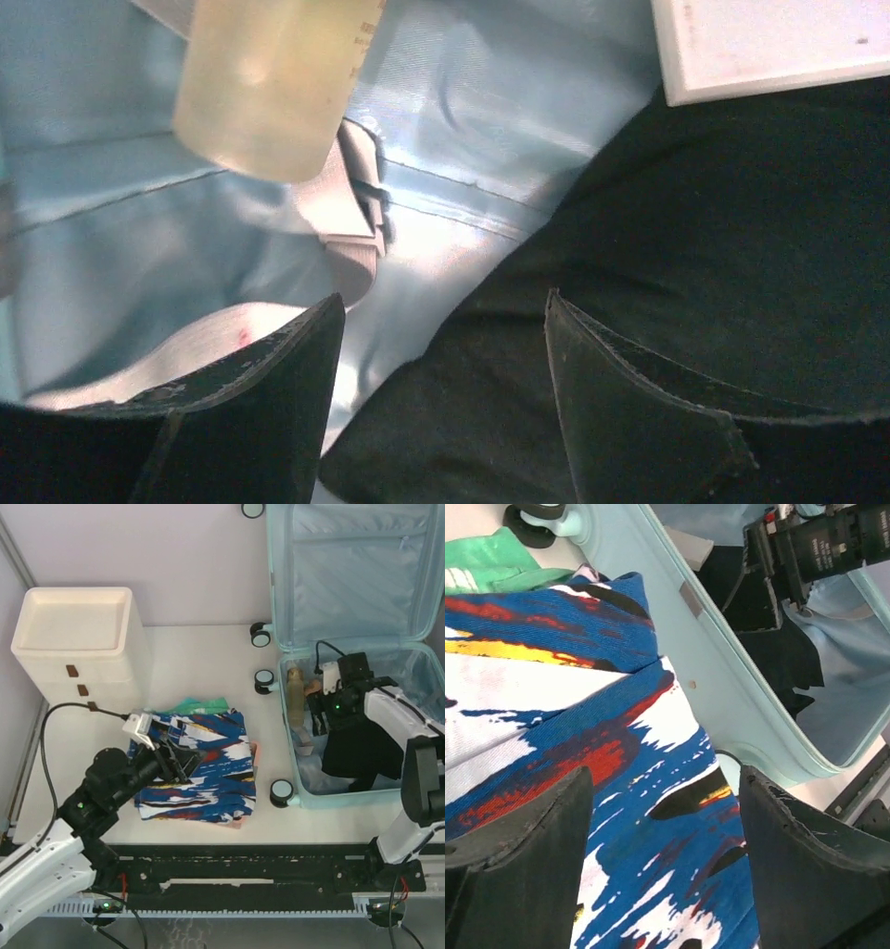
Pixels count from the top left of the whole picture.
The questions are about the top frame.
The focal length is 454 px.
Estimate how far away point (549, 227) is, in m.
0.162
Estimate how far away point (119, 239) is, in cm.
12.7
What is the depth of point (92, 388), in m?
0.133
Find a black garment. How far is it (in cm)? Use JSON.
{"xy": [682, 263], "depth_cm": 14.9}
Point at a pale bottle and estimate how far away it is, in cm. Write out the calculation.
Position in the image: (267, 84)
Edge pixels: (184, 65), (350, 94)
Size in the image = √((350 − 184)² + (94 − 65)²) = 169 px
Physical size ≈ 4.4 cm
Depth = focal length × physical size / size in the image = 454 × 4.4 / 169 = 11.8 cm
